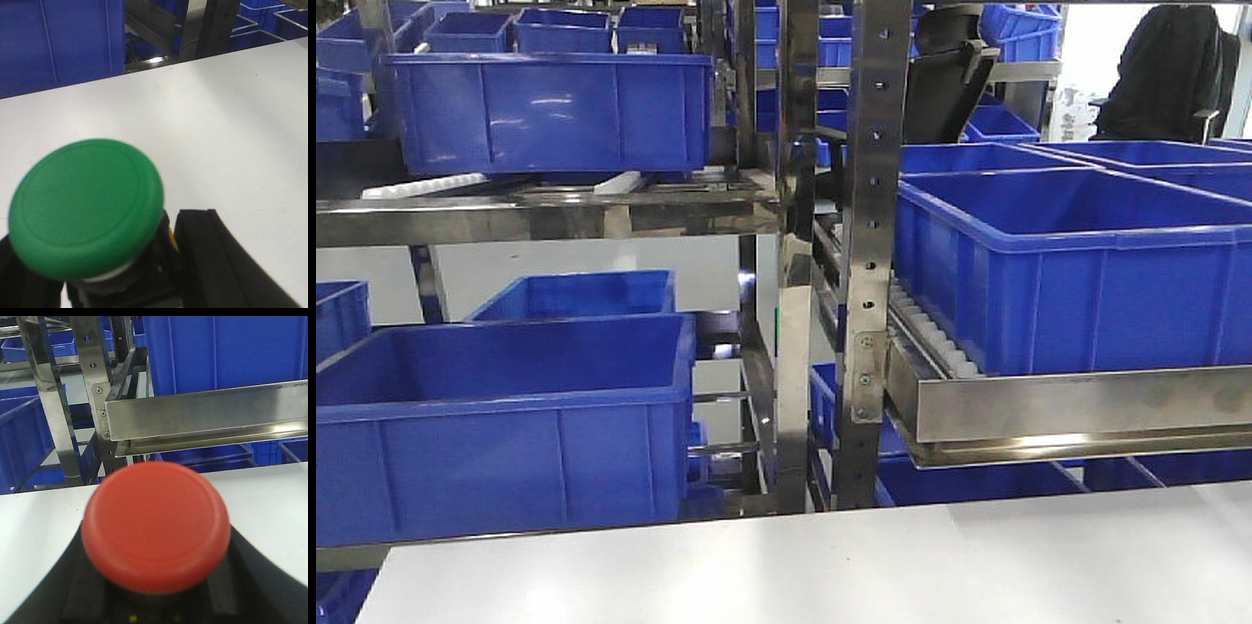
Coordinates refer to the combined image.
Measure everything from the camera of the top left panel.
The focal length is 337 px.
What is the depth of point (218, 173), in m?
0.418
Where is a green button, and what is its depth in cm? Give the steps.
Pixel: (86, 204)
Edges: (8, 224), (164, 194)
Size in pixels = √((164 − 8)² + (224 − 194)²) = 159 px
Real size ≈ 3.7 cm
Depth = focal length × real size ÷ size in pixels = 337 × 3.7 ÷ 159 = 7.8 cm
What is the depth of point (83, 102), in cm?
50.1
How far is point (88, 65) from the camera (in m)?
0.589
